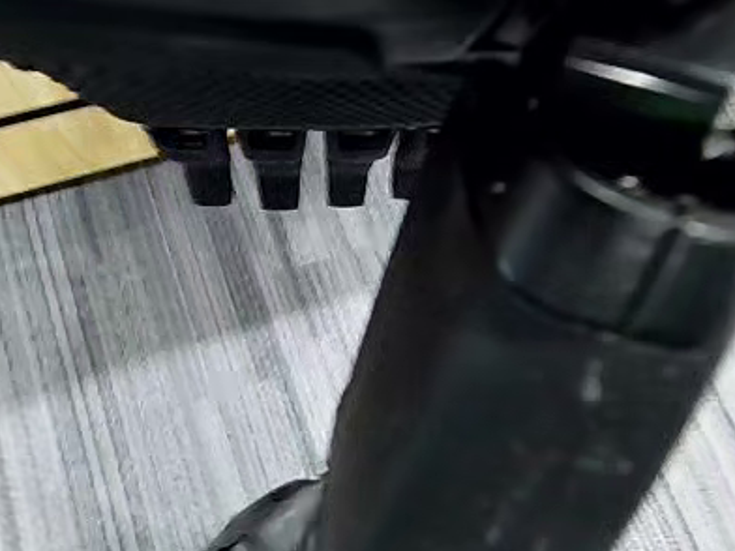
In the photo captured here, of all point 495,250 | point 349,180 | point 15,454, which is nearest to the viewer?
point 495,250

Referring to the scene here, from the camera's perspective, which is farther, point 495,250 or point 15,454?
point 15,454

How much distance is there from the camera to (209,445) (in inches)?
23.27

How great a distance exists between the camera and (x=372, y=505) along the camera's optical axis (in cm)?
6.3

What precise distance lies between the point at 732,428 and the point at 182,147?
2.428 feet

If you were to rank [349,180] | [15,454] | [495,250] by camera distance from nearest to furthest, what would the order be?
1. [495,250]
2. [349,180]
3. [15,454]

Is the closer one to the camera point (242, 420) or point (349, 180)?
point (349, 180)

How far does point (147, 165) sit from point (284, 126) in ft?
2.131

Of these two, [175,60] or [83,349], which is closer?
[175,60]

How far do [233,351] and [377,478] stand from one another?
58.3 cm

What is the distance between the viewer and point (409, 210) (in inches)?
2.38

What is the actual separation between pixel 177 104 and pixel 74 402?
0.606 meters

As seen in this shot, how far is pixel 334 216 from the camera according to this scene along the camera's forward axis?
682mm

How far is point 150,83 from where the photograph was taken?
2.61 inches

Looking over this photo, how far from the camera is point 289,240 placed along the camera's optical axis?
666 millimetres

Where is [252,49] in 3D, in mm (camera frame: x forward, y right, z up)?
(58, -12, 23)

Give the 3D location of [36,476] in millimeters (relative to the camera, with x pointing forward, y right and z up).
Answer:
(558, -337, -205)

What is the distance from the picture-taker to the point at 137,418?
1.929 feet

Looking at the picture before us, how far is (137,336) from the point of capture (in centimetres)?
61.1

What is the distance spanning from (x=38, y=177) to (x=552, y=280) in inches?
24.57

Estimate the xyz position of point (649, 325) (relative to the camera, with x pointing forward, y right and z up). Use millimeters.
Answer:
(48, 23, -4)

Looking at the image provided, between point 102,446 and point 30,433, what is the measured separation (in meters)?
0.075

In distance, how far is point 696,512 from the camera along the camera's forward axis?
641mm
